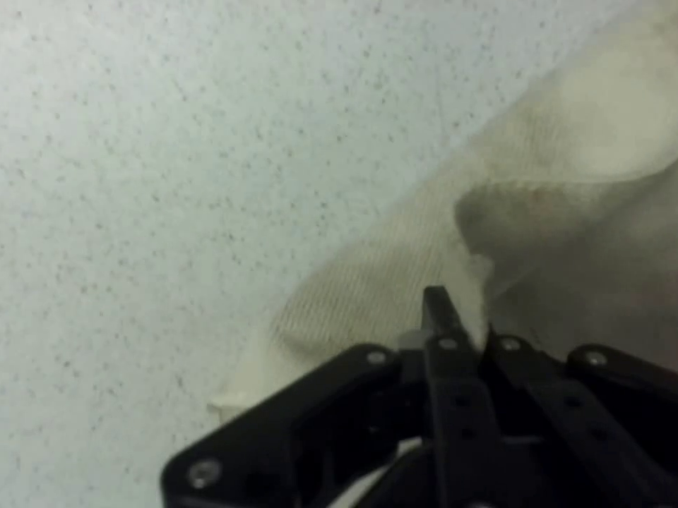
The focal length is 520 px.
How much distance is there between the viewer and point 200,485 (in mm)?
84

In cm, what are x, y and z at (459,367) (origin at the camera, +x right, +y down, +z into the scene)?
(2.7, 2.6, 11.6)

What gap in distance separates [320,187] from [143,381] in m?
0.117

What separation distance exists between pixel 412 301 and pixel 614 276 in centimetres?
8.8

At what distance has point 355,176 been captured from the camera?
203mm

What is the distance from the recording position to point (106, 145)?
20.8 cm

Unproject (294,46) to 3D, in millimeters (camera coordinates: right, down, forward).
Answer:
(-16, -77, 194)

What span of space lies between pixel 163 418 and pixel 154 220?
9.0 centimetres

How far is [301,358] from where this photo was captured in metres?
0.186

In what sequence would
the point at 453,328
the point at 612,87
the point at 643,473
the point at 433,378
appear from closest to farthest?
the point at 643,473, the point at 433,378, the point at 453,328, the point at 612,87

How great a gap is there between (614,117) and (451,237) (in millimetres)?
73

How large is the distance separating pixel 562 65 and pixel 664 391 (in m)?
0.129

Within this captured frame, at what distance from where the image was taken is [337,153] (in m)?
0.202

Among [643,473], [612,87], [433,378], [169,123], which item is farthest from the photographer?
[169,123]

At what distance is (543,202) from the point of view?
182mm

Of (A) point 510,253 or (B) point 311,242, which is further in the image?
(B) point 311,242

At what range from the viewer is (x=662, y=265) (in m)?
0.203

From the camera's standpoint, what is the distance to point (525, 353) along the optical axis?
122mm

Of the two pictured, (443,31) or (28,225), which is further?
(28,225)

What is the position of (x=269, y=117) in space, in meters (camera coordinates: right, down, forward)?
(-0.027, -0.053, 0.201)

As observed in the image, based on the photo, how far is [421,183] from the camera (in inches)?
7.95

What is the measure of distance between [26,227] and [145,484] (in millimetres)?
127

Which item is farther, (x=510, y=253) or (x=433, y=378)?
(x=510, y=253)
